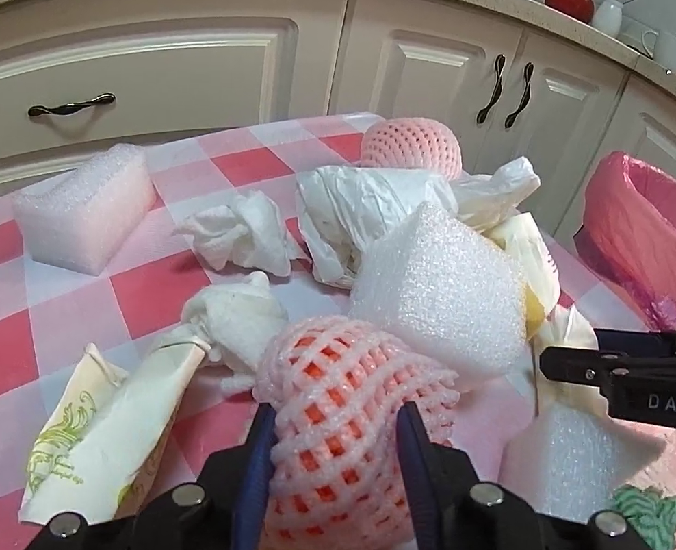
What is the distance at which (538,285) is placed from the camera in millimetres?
240

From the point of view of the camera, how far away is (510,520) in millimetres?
65

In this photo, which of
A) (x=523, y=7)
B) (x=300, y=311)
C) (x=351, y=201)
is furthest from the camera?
(x=523, y=7)

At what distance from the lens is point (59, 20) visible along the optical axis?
0.367m

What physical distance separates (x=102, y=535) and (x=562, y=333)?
246 millimetres

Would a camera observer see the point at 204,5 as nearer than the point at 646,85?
Yes

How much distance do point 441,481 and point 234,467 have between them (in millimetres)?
47

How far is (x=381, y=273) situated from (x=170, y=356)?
0.091m

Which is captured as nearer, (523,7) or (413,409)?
(413,409)

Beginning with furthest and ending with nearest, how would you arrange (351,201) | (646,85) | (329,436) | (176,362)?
(646,85), (351,201), (176,362), (329,436)

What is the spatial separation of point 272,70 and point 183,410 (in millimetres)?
488

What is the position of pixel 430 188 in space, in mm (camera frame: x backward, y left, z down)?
(-220, -49, -47)

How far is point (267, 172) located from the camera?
1.145 feet

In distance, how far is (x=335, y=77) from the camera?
0.561 meters

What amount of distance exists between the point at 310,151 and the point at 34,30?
40.6cm

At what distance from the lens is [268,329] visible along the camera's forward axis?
180 millimetres

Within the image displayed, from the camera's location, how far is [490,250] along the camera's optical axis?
18.4 centimetres

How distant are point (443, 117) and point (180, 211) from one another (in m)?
0.508

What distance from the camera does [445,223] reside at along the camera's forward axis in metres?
0.176

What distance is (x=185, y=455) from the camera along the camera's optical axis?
166 mm

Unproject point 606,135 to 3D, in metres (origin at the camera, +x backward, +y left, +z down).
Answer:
(-0.734, -0.569, -0.311)

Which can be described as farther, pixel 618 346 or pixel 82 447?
pixel 618 346

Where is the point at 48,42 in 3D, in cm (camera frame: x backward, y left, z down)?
(-38.5, 36.7, -30.8)
